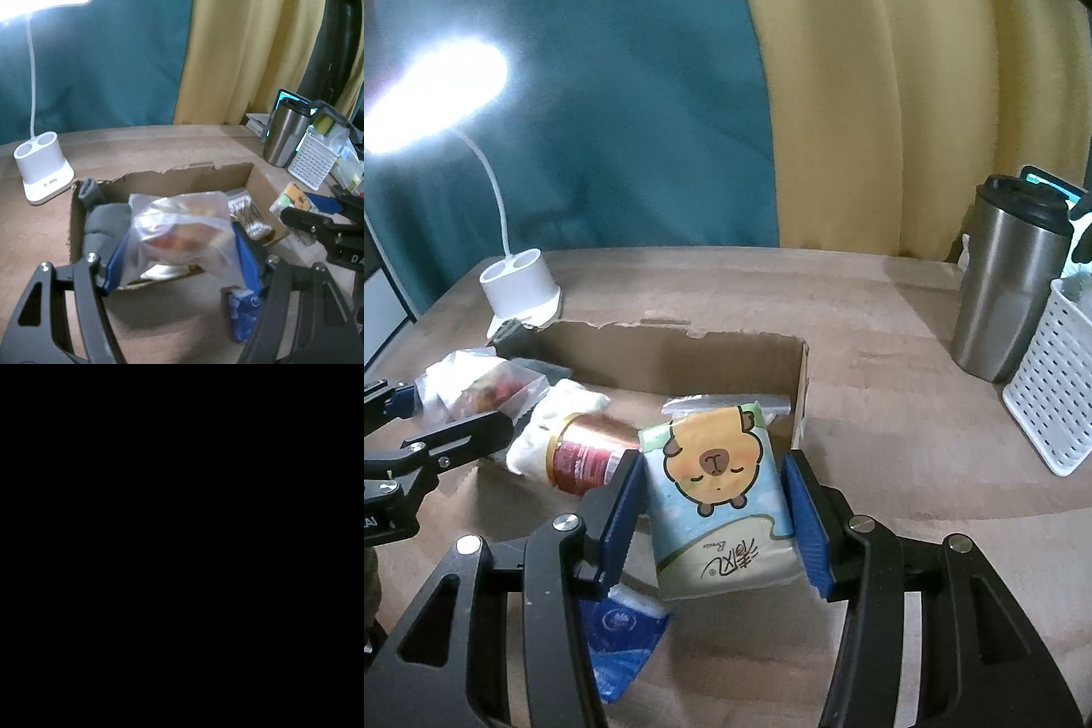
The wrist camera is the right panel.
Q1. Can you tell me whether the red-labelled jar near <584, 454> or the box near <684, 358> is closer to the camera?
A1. red-labelled jar

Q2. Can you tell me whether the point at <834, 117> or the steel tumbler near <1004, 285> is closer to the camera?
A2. steel tumbler near <1004, 285>

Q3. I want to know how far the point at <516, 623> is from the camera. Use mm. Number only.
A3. 137

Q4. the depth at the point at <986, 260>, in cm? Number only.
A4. 19.5

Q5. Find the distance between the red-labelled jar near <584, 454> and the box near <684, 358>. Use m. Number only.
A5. 0.096

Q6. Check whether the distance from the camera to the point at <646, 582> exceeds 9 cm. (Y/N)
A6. Y

